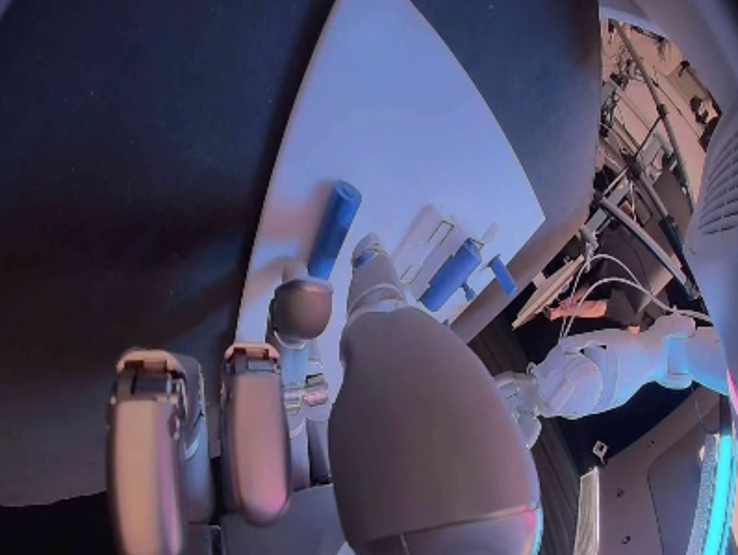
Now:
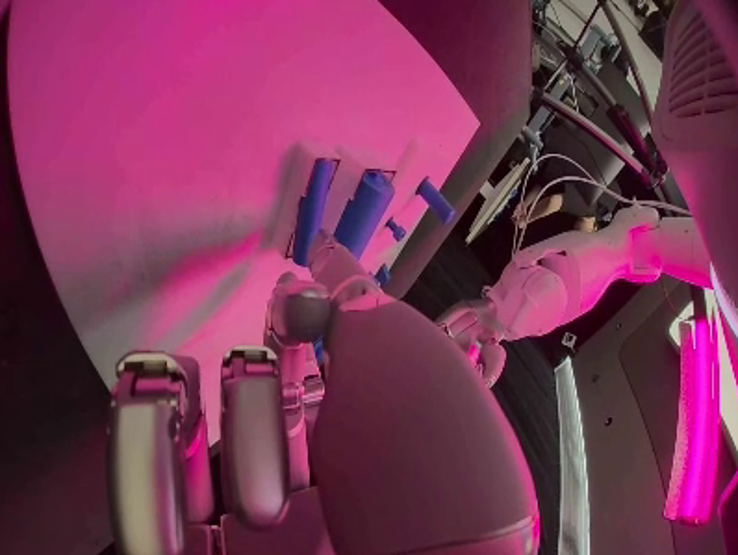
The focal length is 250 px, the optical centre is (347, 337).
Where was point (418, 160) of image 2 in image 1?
[496, 238]
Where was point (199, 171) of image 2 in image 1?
[372, 192]
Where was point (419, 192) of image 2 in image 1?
[491, 265]
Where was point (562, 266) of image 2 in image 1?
[602, 358]
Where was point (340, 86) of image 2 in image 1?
[462, 169]
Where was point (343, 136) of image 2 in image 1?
[454, 204]
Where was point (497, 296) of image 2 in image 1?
[540, 373]
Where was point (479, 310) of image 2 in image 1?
[522, 383]
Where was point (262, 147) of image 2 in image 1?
[409, 194]
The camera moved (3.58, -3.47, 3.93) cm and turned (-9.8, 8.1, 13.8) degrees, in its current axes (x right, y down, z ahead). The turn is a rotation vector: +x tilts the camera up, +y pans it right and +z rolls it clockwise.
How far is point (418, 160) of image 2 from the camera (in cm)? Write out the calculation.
In image 1: (496, 238)
Lens distortion: too large to triangulate
Depth by eye ≈ 20.4 cm
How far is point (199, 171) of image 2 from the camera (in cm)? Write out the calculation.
In image 1: (372, 192)
Lens distortion: too large to triangulate
Depth by eye ≈ 8.0 cm
